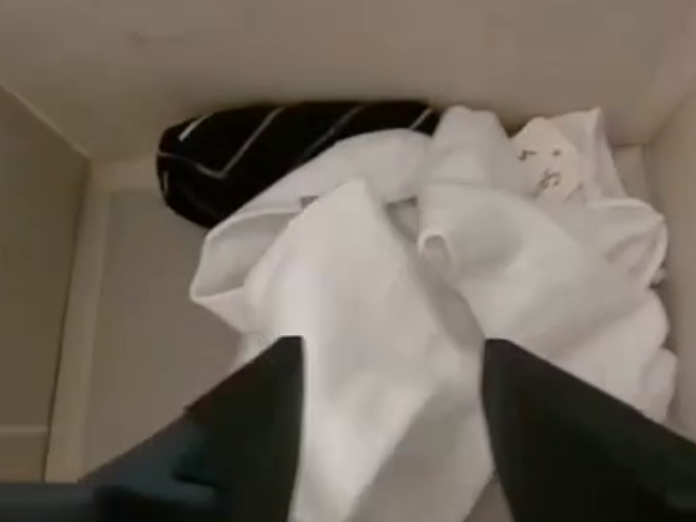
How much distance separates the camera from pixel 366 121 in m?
0.25

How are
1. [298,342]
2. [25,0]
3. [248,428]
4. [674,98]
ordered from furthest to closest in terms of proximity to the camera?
[674,98]
[25,0]
[298,342]
[248,428]

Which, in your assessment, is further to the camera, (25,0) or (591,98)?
(591,98)

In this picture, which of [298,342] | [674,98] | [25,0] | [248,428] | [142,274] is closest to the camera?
[248,428]

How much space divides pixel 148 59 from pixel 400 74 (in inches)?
3.77

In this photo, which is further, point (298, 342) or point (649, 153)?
point (649, 153)

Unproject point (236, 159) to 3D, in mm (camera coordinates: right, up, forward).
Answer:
(-46, 42, 249)

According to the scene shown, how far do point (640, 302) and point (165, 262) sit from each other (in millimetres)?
212

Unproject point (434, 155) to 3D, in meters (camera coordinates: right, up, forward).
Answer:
(0.033, 0.040, 0.232)

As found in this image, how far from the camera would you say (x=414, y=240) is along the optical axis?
21.6 centimetres

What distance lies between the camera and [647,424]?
70 millimetres

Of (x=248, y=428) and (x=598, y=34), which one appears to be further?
(x=598, y=34)

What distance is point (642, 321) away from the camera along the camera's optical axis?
0.24 m

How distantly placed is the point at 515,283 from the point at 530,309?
0.01m

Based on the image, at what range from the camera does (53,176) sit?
28.6 centimetres

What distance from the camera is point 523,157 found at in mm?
259

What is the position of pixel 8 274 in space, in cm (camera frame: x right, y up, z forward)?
(-14.5, -0.6, 25.8)

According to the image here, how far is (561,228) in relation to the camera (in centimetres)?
21.3

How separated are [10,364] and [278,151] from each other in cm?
14.8

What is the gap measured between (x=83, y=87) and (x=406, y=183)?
13.8cm

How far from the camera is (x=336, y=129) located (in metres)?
0.25

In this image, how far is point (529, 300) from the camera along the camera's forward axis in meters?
0.21
